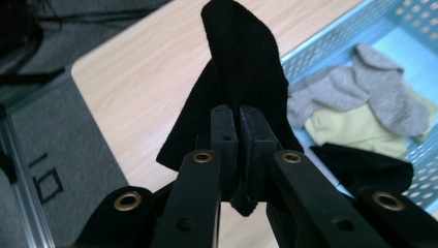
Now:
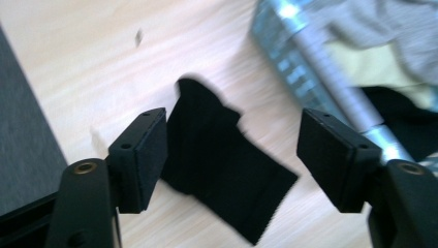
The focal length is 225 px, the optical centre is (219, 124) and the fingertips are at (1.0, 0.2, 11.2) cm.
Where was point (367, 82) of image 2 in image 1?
[350, 137]
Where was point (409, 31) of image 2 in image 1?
[379, 93]
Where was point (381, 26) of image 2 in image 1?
[357, 92]
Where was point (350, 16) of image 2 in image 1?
[332, 86]
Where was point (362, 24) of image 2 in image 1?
[342, 92]
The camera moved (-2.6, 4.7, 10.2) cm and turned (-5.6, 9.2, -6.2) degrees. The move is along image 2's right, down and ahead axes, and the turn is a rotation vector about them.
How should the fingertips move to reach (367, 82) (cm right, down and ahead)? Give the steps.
Same point in image 1: (350, 137)
Lens distortion: small
With the camera's turn undone = (350, 137) rotated by (5.6, -9.2, 6.2) degrees = (304, 126)
Disparity in x = 304 − 367 = -63 px
Pixels from centre = 304 − 219 = 85 px
Depth = (focal length × move right − pixels from centre × move ahead) ÷ disparity = (225 × (-2.6) − 85 × 10.2) ÷ (-63) = (-585 − 867) ÷ (-63) = -1452 ÷ (-63) = 23.0 cm
Right of the camera ≈ 15.3 cm
Down from the camera ≈ -4.3 cm
Offset = (right, down, depth) − fingertips = (15.3, -4.3, 23.0) − (1.0, 0.2, 11.2) = (14.3, -4.5, 11.8) cm
Between the fingers? no
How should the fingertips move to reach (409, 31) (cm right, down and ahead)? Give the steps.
Same point in image 1: (379, 93)
Lens distortion: small
With the camera's turn undone = (379, 93) rotated by (5.6, -9.2, 6.2) degrees = (335, 89)
Disparity in x = 335 − 409 = -74 px
Pixels from centre = 335 − 219 = 116 px
Depth = (focal length × move right − pixels from centre × move ahead) ÷ disparity = (225 × (-2.6) − 116 × 10.2) ÷ (-74) = (-585 − 1183.2) ÷ (-74) = -1768.2 ÷ (-74) = 23.9 cm
Right of the camera ≈ 20.5 cm
Down from the camera ≈ -9.9 cm
Offset = (right, down, depth) − fingertips = (20.5, -9.9, 23.9) − (1.0, 0.2, 11.2) = (19.5, -10.1, 12.7) cm
Between the fingers? no
